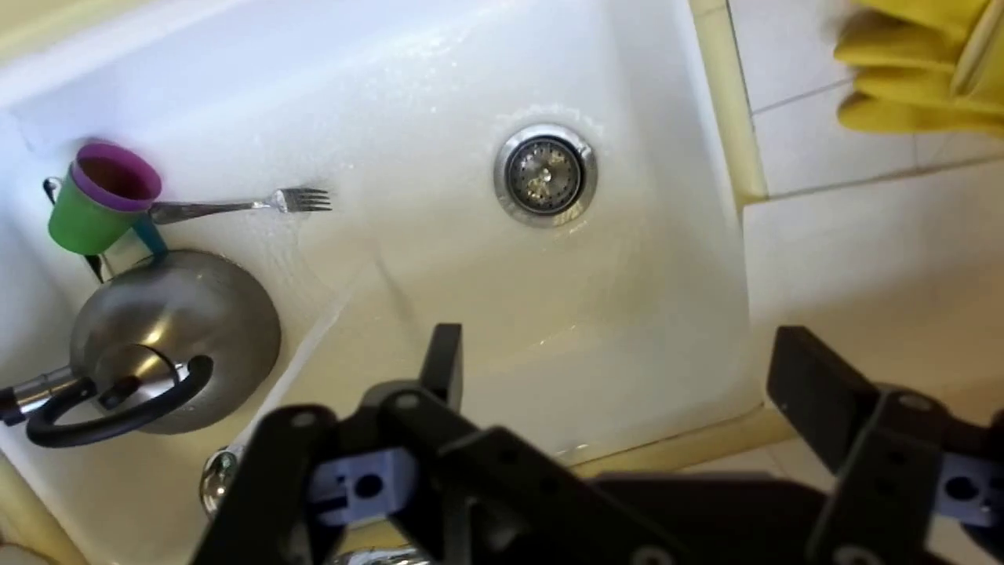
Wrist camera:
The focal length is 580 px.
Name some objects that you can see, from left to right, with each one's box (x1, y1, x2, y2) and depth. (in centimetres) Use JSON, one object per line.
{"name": "metal kettle", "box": [0, 251, 281, 447], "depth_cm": 55.5}
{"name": "white sink", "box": [0, 0, 760, 565], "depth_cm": 65.9}
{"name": "green cup", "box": [49, 142, 162, 255], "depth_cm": 57.5}
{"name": "purple cup", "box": [70, 142, 162, 213], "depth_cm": 59.5}
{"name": "silver fork", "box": [149, 187, 332, 225], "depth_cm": 62.1}
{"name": "metal sink strainer", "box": [495, 124, 597, 227], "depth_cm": 61.8}
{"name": "yellow rubber glove", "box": [835, 0, 1004, 135], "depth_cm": 35.6}

